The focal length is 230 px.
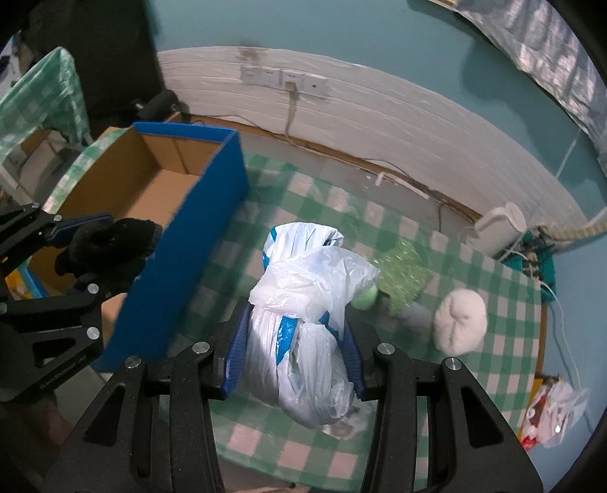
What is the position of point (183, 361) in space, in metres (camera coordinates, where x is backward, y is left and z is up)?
(-0.065, 0.037, -0.039)

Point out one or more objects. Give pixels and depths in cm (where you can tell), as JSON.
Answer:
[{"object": "green glittery cloth", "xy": [402, 277], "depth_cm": 27.7}, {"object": "green checked table", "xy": [343, 460]}, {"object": "white sock ball", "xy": [461, 319], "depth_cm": 22.6}, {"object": "box", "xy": [213, 212], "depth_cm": 27.1}]

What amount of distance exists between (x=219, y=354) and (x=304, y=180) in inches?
11.93

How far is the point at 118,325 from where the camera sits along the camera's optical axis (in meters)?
0.148

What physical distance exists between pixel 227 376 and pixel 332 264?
0.219 feet

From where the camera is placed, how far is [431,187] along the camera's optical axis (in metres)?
0.804

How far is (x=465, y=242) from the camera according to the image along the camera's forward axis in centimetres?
75.2

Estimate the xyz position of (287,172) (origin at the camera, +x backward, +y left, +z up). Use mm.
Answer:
(-348, 10, 113)

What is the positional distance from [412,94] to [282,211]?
60.4 centimetres

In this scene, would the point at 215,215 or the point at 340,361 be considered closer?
the point at 340,361

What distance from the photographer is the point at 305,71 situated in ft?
2.055

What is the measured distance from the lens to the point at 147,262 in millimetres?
174

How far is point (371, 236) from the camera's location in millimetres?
323

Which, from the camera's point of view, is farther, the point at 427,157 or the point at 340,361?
the point at 427,157

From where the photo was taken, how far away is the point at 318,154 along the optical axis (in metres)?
0.904

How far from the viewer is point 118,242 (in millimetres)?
101

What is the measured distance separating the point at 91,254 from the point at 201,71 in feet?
3.355

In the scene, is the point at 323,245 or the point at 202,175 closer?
the point at 323,245
